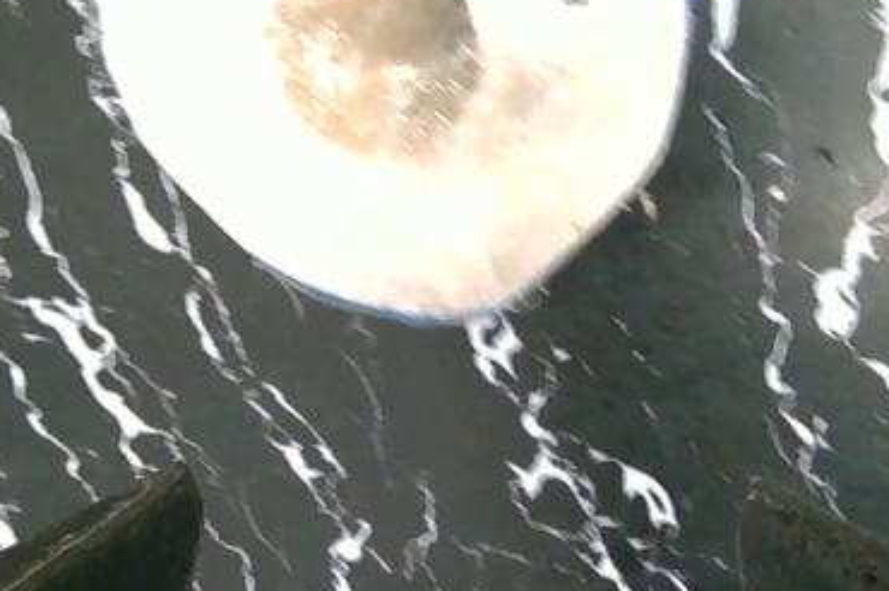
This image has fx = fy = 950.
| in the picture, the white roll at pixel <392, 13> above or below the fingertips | above |
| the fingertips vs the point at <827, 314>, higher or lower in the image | lower |
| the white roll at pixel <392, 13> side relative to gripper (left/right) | left |
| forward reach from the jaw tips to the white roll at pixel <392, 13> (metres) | 0.07 |
